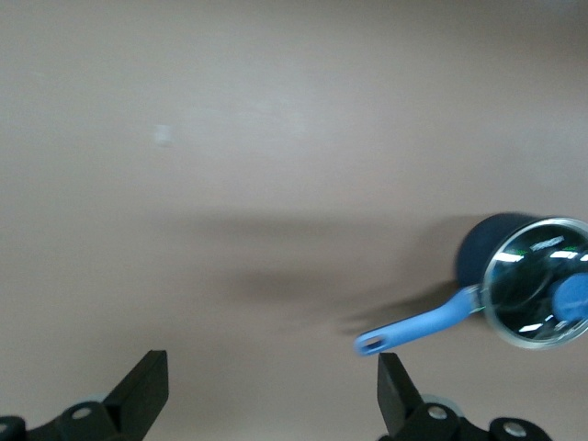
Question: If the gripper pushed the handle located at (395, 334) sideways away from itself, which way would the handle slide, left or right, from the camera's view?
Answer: right

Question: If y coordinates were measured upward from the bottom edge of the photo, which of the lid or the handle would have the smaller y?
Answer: the handle

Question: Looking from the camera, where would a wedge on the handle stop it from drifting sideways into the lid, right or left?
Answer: right

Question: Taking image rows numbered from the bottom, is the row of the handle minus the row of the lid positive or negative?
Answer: negative

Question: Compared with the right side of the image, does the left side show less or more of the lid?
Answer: less

